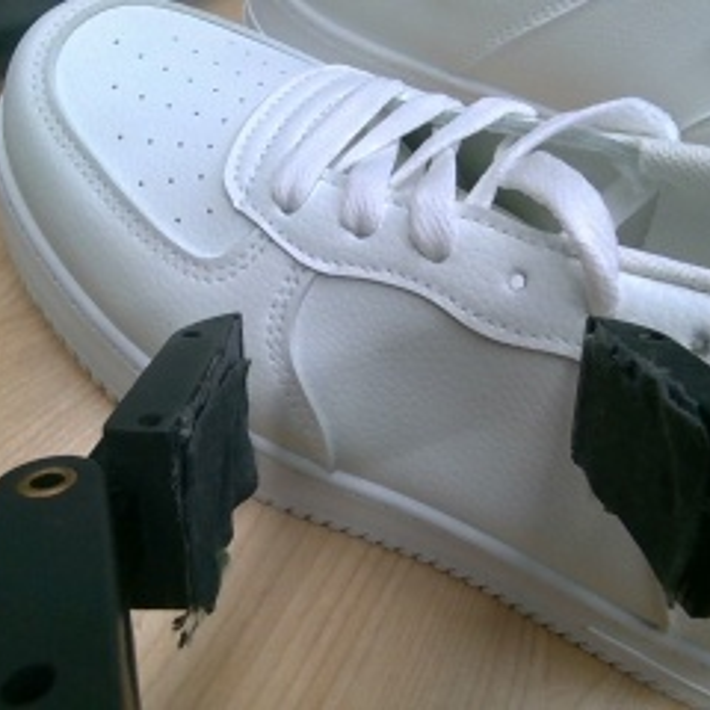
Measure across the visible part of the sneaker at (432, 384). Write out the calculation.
Real size ~ 10.6 cm
Edge pixels: (362, 533), (561, 117)
Size in pixels = sqrt((561 - 362)**2 + (533 - 117)**2) = 461 px
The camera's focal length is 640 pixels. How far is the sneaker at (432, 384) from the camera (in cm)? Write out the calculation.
Distance = focal length * real size / size in pixels = 640 * 10.6 / 461 = 14.7 cm
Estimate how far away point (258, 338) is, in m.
0.136
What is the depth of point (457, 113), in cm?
14.3
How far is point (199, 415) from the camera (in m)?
0.077
